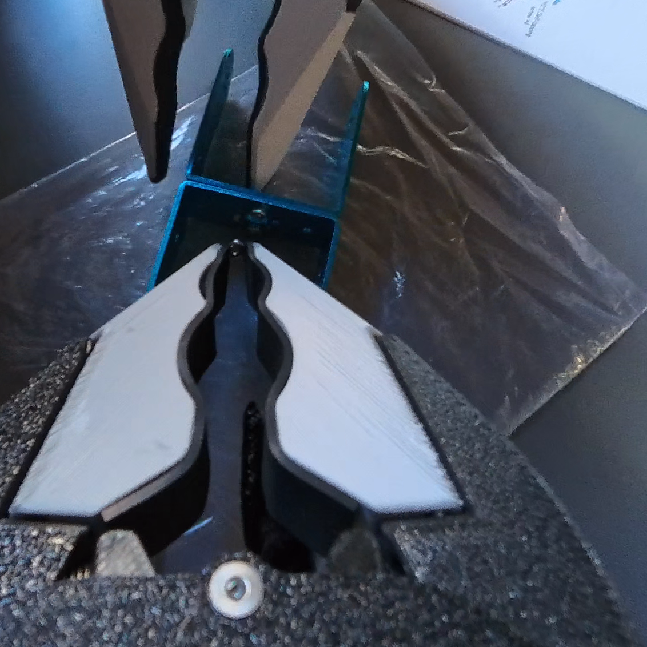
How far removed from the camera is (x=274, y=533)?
15.3cm

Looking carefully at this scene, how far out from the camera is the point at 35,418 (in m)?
0.070

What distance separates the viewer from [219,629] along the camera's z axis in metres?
0.050

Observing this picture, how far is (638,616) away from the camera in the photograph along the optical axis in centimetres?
17.5

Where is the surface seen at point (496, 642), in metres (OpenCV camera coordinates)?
(0.016, 0.032, 0.054)

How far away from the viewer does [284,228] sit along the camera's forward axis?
0.545 ft

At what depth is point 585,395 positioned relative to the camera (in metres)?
0.191

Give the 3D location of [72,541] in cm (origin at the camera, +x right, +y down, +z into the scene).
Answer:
(-3.3, 2.8, 5.7)

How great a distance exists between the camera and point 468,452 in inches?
3.07

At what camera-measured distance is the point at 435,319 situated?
0.606ft

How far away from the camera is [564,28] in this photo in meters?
0.236
